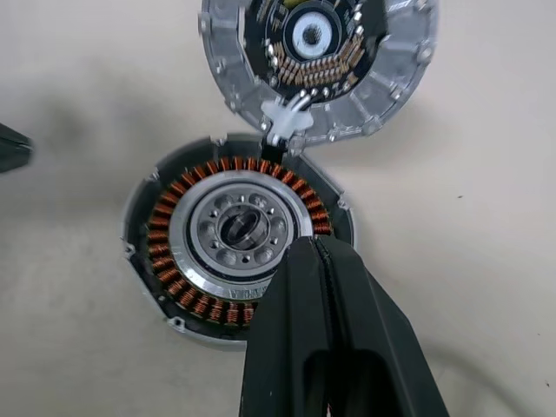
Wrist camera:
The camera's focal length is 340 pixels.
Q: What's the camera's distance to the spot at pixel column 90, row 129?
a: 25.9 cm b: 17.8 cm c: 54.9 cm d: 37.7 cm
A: b
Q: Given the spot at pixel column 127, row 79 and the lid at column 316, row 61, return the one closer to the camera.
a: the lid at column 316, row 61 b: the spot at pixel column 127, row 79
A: a
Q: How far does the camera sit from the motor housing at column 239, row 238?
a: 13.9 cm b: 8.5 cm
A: a
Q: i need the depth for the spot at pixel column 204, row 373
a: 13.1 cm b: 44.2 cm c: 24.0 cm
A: a
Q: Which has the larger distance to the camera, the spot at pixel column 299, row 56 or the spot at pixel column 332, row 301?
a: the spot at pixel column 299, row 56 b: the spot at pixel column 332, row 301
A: a
